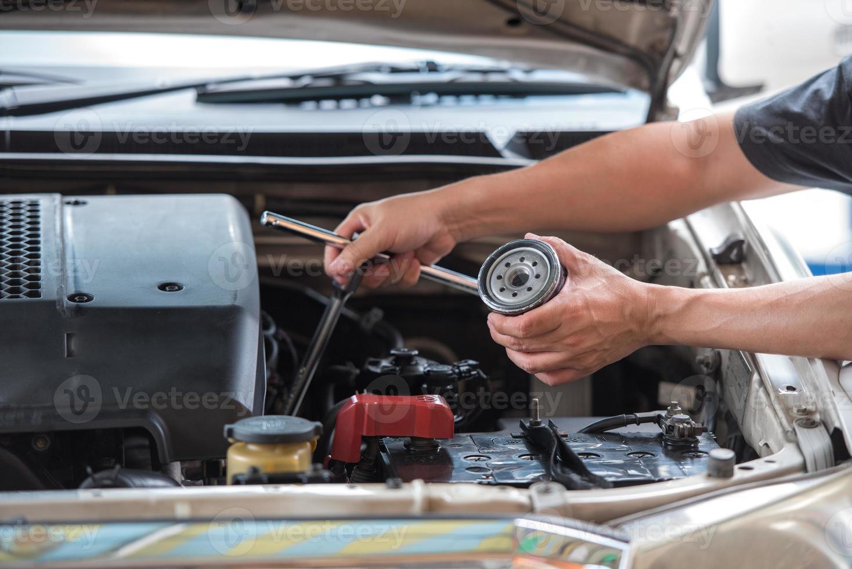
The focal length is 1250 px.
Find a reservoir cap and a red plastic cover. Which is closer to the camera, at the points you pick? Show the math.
Reservoir cap: pixel (273, 429), depth ≈ 100.4 cm
Red plastic cover: pixel (389, 421), depth ≈ 113.8 cm
Depths: 100.4 < 113.8
Closer to the camera: reservoir cap
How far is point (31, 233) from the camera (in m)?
1.251
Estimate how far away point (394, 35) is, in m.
1.595
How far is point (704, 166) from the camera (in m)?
1.449
